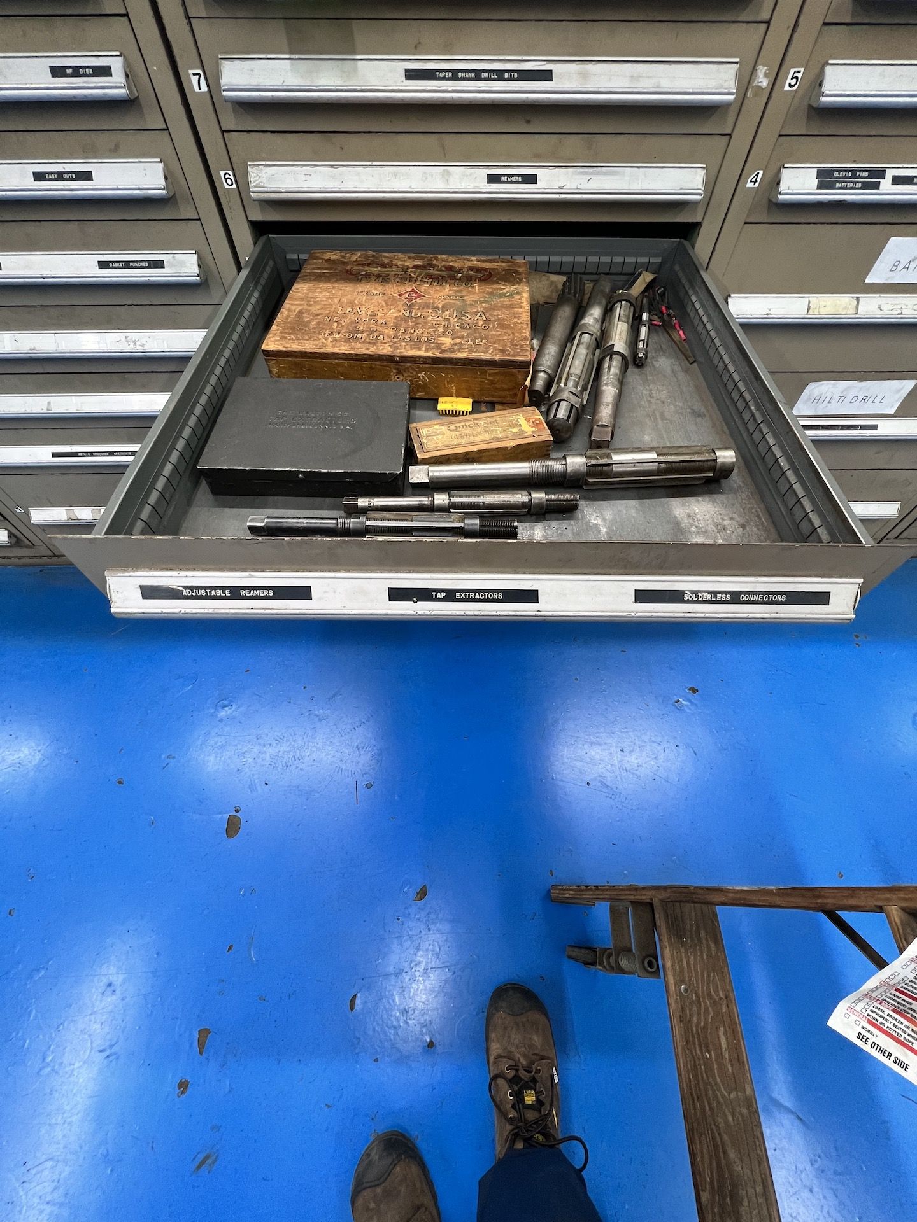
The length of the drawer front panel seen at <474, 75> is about 63.6 centimetres.
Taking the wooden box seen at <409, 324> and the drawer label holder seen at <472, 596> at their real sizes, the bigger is the drawer label holder.
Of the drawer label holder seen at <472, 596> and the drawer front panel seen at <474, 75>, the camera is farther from the drawer front panel.
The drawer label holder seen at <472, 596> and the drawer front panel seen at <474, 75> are 63.2 centimetres apart.
